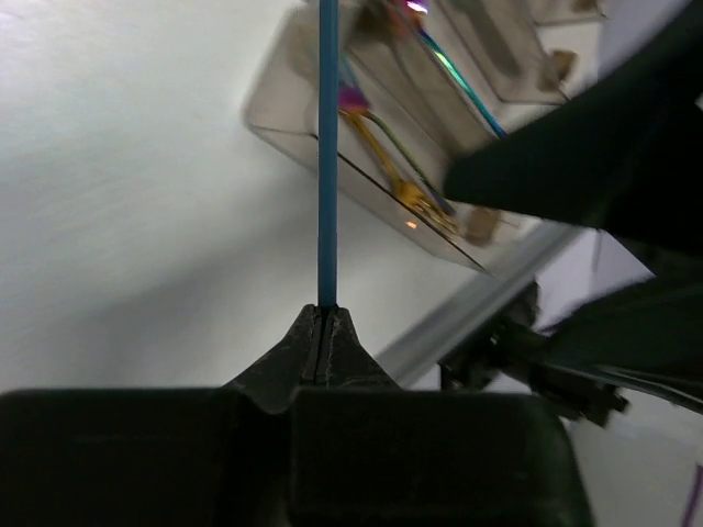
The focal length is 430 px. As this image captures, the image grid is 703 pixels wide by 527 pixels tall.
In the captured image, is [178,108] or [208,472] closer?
[208,472]

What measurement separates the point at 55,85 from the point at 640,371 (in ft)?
0.740

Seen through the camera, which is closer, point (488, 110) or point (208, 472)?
point (208, 472)

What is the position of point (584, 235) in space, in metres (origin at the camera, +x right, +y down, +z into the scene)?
(0.360, -0.048, 0.638)

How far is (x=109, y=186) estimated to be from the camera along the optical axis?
0.203m

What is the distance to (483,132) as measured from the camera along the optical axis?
0.392 meters

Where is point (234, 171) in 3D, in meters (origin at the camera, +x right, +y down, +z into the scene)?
(-0.061, -0.054, 0.244)

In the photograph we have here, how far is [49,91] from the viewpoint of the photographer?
7.00 inches

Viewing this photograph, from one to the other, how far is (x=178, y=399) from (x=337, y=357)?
6.5 cm

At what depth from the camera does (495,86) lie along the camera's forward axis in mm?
388

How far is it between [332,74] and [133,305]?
162 millimetres

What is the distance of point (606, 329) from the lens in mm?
83

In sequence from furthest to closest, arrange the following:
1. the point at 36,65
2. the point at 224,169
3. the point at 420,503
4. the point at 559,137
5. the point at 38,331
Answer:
the point at 224,169, the point at 38,331, the point at 36,65, the point at 559,137, the point at 420,503

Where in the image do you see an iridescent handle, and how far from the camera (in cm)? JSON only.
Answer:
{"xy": [461, 79], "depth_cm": 33.9}

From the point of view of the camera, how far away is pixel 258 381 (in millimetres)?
83

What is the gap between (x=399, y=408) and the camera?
0.034 m

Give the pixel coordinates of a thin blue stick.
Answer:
(327, 165)

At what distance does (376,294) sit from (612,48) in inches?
17.63

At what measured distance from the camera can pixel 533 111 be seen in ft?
1.271

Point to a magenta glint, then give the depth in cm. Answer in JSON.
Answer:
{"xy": [352, 99], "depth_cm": 26.7}
